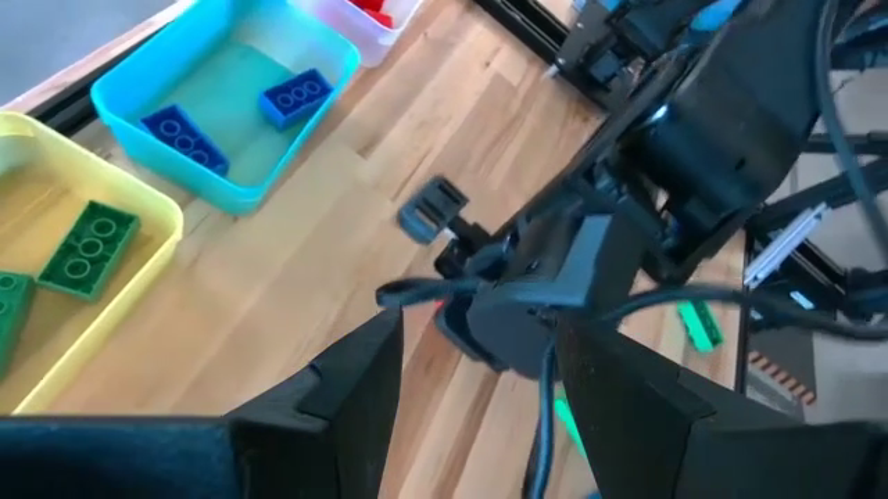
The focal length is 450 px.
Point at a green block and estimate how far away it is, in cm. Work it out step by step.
Pixel: (85, 262)
Edge pixels: (66, 291), (115, 209)
Size in pixels = √((115 − 66)² + (291 − 209)²) = 96 px
Actual size ≈ 6.3 cm
Distance = focal length × actual size ÷ size in pixels = 450 × 6.3 ÷ 96 = 29.5 cm
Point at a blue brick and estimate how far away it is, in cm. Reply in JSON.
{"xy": [292, 101], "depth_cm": 40.6}
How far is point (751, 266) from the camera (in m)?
0.69
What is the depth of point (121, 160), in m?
0.35
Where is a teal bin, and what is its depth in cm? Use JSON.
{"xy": [239, 43], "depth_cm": 42.8}
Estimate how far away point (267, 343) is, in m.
0.35
